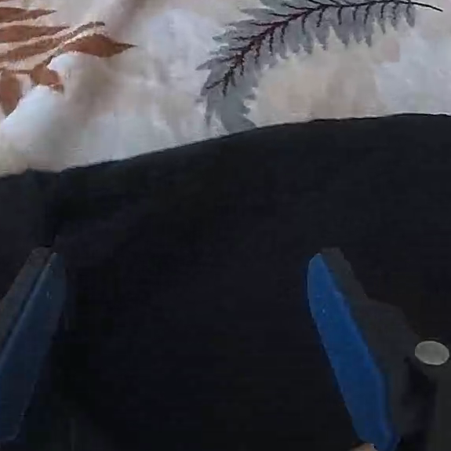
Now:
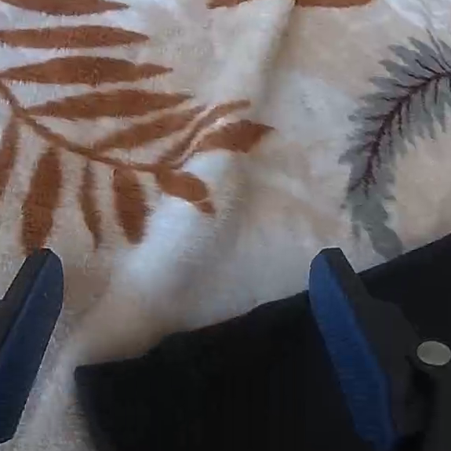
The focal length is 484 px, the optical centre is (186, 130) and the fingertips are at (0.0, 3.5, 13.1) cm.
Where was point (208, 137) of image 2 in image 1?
[66, 45]
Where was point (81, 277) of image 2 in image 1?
out of view
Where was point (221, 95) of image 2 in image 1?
[85, 21]
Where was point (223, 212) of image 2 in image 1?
[71, 90]
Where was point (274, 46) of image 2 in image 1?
out of view
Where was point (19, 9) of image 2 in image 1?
out of view
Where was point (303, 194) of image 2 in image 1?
[158, 90]
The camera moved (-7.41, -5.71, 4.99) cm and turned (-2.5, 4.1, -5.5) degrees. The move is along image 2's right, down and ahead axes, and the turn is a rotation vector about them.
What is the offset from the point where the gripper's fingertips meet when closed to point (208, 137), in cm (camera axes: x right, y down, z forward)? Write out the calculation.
In image 1: (66, 45)
Lens distortion: small
Corrected for the turn = (66, 45) rotated by (2.5, -4.1, 5.5) degrees = (37, 8)
Disparity in x = 37 - 208 = -171 px
Pixels from centre = 37 - 186 = -149 px
Depth = (focal length * move right - pixels from centre * move ahead) / disparity = (484 * (-7.41) - (-149) * 4.99) / (-171) = (-3586.44 - (-743.51)) / (-171) = -2842.93 / (-171) = 16.6 cm
Right of the camera = (x - centre x) * depth / focal length = (208 - 186) * 16.6 / 484 = 0.8 cm
Down from the camera = (y - centre y) * depth / focal length = (137 - 130) * 16.6 / 484 = 0.2 cm
Offset = (right, down, depth) - fingertips = (0.8, 0.2, 16.6) - (0.0, 3.5, 13.1) = (0.8, -3.3, 3.5) cm
Is that point where the fingertips would close? no
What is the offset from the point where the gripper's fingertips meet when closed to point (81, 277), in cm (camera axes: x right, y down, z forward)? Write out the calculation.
In image 1: out of view, so can't triangulate
Depth by eye ~ 13.1 cm
Right of the camera ~ -3.0 cm
Down from the camera ~ 4.2 cm
Offset = (right, down, depth) - fingertips = (-3.0, 4.2, 13.1) - (0.0, 3.5, 13.1) = (-3.0, 0.7, 0.0) cm
Is that point where the fingertips would close? maybe
